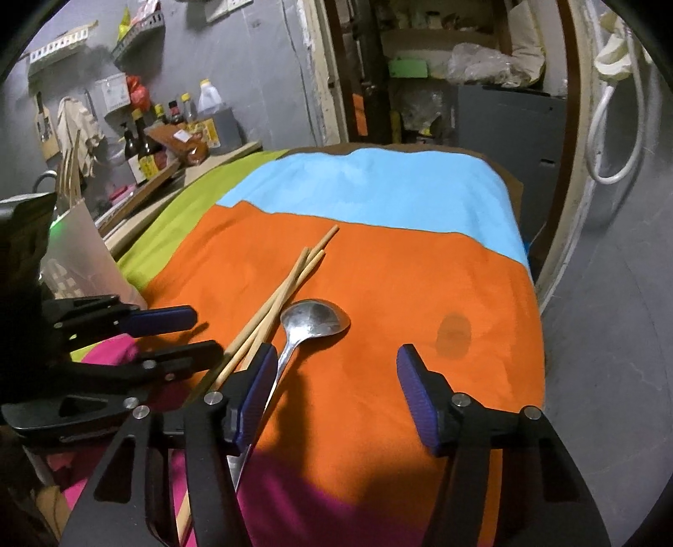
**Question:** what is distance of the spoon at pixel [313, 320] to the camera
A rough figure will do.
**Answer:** Looking through the camera, the spoon at pixel [313, 320] is about 15 centimetres away.

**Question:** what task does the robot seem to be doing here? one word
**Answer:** Grasping

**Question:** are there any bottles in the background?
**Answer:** Yes, several on the left.

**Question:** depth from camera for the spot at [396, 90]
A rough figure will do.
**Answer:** Relative to the camera, the spot at [396, 90] sits at a depth of 137 centimetres.

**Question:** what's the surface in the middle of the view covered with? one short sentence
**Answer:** It's covered with a multicolored cloth that has big blocks of color.

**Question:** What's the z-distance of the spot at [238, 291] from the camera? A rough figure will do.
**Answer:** The spot at [238, 291] lies at roughly 20 centimetres from the camera.

